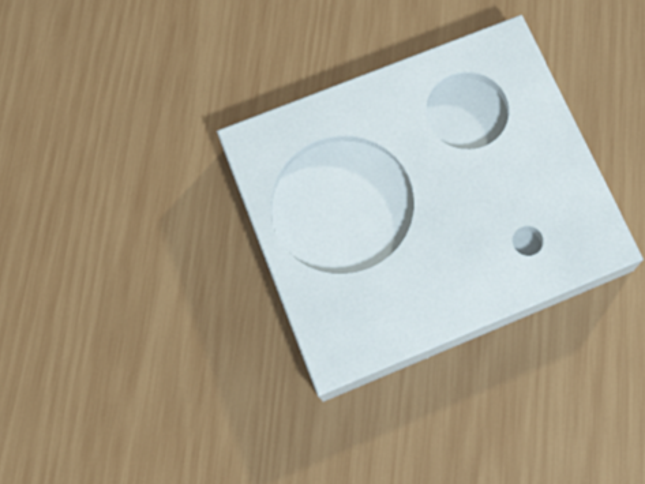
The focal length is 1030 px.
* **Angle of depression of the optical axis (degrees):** 74
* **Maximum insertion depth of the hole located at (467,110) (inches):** 0.2
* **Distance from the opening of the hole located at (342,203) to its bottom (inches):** 0.2
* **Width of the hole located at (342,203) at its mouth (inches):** 1.7
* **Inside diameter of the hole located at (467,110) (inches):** 1.0
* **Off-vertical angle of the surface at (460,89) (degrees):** 90
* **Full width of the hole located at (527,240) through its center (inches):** 0.4
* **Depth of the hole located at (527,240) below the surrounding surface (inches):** 0.2
